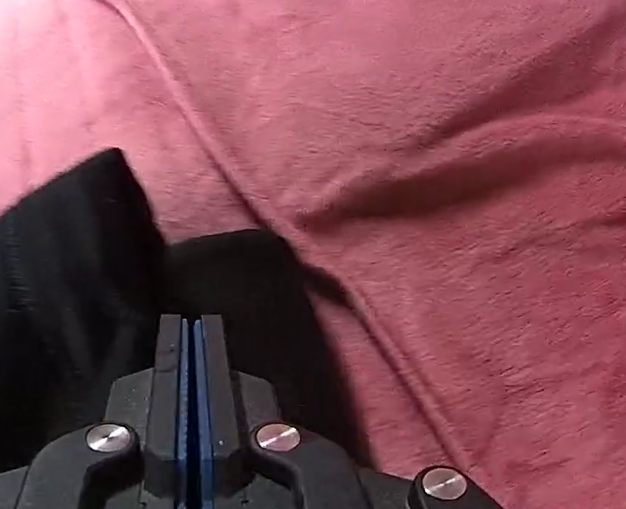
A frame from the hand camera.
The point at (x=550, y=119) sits 0.19 meters from the camera.
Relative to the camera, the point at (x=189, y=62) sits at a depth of 0.25 meters.
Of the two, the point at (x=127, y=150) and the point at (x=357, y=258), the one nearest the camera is the point at (x=357, y=258).
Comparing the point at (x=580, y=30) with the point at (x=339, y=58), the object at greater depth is the point at (x=339, y=58).
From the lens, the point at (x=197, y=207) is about 0.22 meters away.
